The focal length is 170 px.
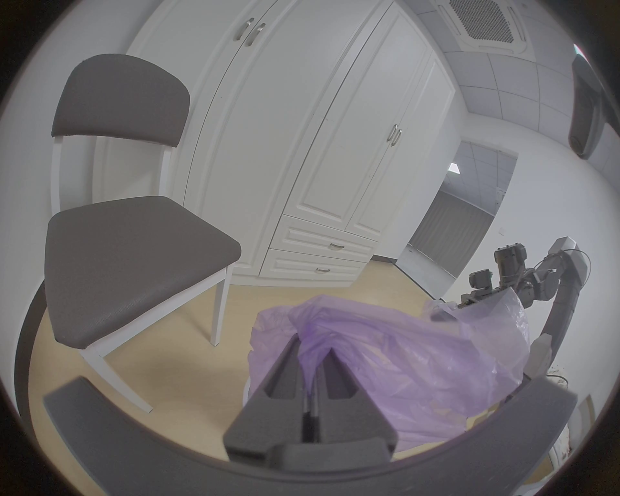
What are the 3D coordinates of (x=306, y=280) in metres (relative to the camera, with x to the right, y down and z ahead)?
(-0.023, 0.203, 1.057)

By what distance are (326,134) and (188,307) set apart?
36.43 inches

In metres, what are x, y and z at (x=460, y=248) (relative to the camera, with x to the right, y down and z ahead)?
(4.689, -0.008, 4.104)

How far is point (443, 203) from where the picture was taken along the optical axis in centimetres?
487.0

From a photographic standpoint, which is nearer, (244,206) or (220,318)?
(220,318)

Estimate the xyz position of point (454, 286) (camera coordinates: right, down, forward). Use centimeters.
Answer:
(204.0, 53.4, 186.4)

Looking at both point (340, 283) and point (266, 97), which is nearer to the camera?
point (266, 97)

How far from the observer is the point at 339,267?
44.16 inches

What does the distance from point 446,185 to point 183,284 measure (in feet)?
22.292

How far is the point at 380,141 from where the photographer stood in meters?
0.717

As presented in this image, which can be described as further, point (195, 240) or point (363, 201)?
point (363, 201)

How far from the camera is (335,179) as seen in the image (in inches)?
29.20

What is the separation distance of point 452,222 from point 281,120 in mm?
6434

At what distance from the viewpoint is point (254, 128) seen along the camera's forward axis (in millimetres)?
488

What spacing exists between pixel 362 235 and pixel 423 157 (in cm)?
68.5

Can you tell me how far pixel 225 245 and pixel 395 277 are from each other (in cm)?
222.4

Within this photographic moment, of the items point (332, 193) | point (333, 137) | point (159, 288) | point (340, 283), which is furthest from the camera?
point (340, 283)

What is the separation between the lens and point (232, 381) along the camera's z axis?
17.05 inches

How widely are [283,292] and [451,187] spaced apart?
6.330m

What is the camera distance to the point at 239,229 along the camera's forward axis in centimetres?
67.6

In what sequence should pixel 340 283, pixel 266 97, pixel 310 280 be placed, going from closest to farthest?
pixel 266 97, pixel 310 280, pixel 340 283

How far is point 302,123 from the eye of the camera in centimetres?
54.2

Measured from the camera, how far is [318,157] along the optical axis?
647 mm
